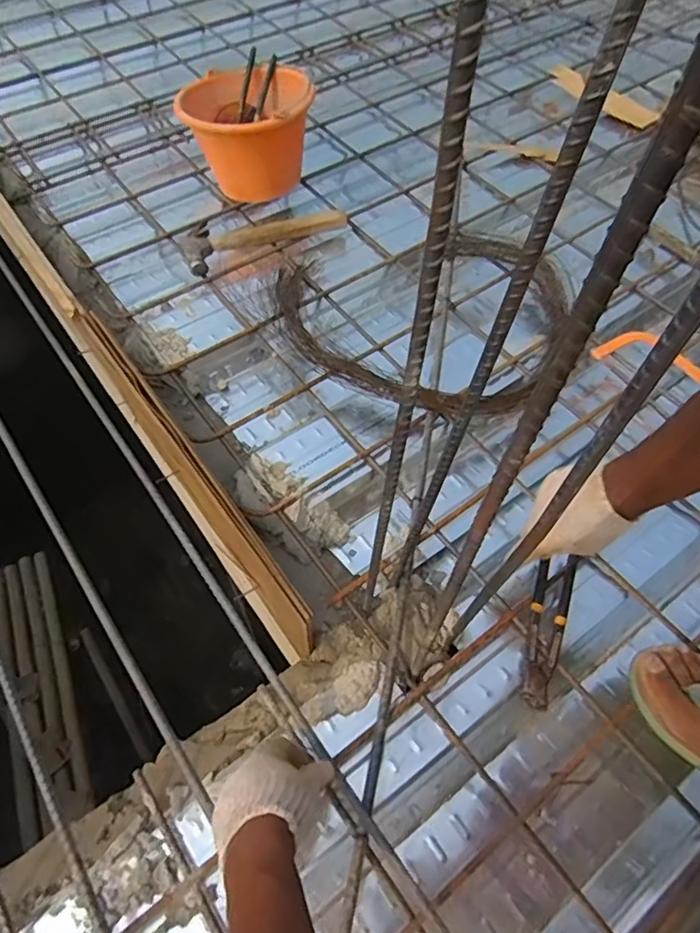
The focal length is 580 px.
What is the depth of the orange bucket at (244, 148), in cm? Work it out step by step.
Opposite edges: (173, 103), (312, 103)
Real span ≈ 26.1 cm
Span in the image = 312 − 173 = 139 px
Depth = focal length × real span ÷ span in the image = 580 × 26.1 ÷ 139 = 108.9 cm
